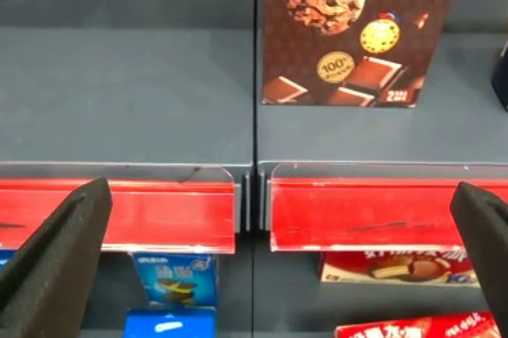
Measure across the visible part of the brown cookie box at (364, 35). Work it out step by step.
Actual span: about 9.4 cm
Opposite edges: (259, 35), (439, 35)
Span in the image = 439 - 259 = 180 px
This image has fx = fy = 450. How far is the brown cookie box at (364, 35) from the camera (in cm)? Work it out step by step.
Distance from the camera = focal length * actual span / span in the image = 450 * 9.4 / 180 = 23.5 cm
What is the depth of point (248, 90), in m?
0.280
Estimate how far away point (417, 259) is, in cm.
62.1
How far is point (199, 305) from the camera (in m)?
0.612
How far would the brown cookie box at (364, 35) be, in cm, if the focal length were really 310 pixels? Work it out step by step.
Distance from the camera = focal length * actual span / span in the image = 310 * 9.4 / 180 = 16.2 cm
